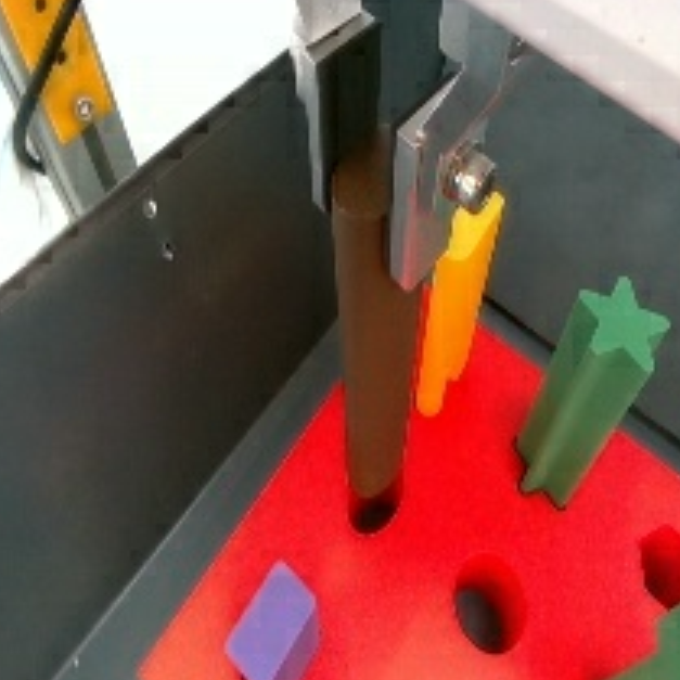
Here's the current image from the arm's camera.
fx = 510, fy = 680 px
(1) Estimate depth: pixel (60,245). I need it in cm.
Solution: 23.0 cm
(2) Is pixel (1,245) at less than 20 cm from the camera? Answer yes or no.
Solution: no
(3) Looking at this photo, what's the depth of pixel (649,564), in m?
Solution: 0.281 m
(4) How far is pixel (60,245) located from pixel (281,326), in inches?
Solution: 5.8 in
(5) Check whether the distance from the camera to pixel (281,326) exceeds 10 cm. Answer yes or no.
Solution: yes
